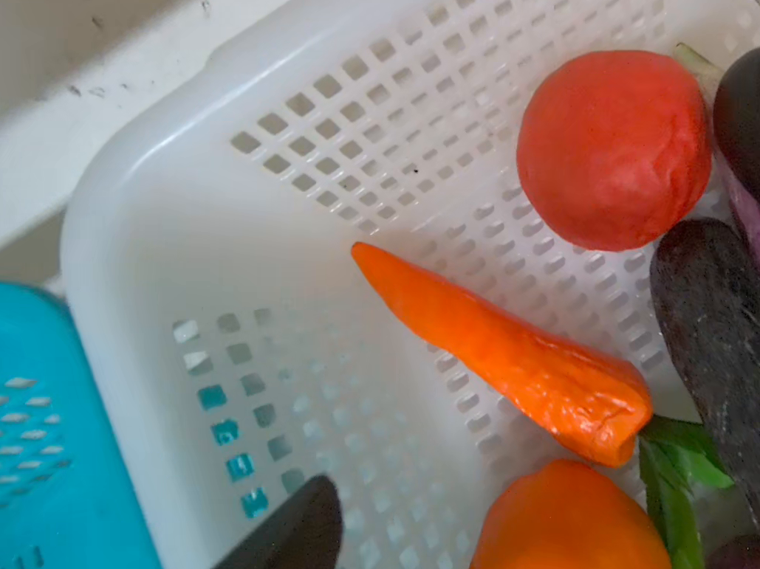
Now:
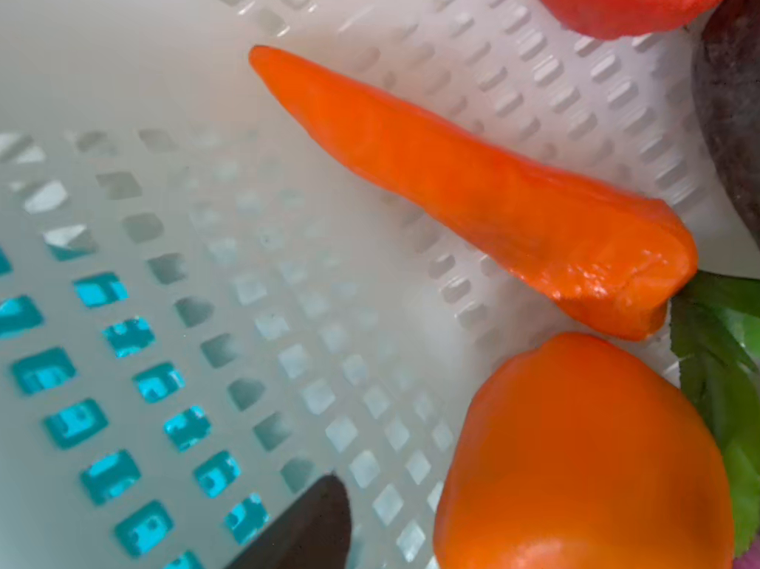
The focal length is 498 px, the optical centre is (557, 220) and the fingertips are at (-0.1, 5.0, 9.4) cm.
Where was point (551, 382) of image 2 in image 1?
[549, 495]
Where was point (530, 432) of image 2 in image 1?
[531, 530]
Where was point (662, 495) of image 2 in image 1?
out of view
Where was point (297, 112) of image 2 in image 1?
[380, 289]
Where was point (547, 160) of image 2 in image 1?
[550, 328]
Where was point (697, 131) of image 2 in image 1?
[654, 314]
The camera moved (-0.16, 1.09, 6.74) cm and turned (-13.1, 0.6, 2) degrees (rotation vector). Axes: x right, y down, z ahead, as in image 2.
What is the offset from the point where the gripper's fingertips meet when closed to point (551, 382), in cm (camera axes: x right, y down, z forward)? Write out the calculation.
Same point in image 1: (549, 495)
Lens distortion: small, but non-square pixels can throw off triangulation
Estimated depth: about 12.0 cm
Right of the camera: about -0.2 cm
Down from the camera: about 3.7 cm
From the fingertips = (right, down, depth) - fingertips = (-0.2, 3.7, 12.0) - (-0.1, 5.0, 9.4) = (-0.1, -1.3, 2.6) cm
Between the fingers? no
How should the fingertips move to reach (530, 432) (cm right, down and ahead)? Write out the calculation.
Same point in image 1: (531, 530)
Lens distortion: small, but non-square pixels can throw off triangulation
Estimated depth: about 11.0 cm
Right of the camera: about -0.6 cm
Down from the camera: about 4.4 cm
From the fingertips = (right, down, depth) - fingertips = (-0.6, 4.4, 11.0) - (-0.1, 5.0, 9.4) = (-0.5, -0.6, 1.6) cm
Between the fingers? no
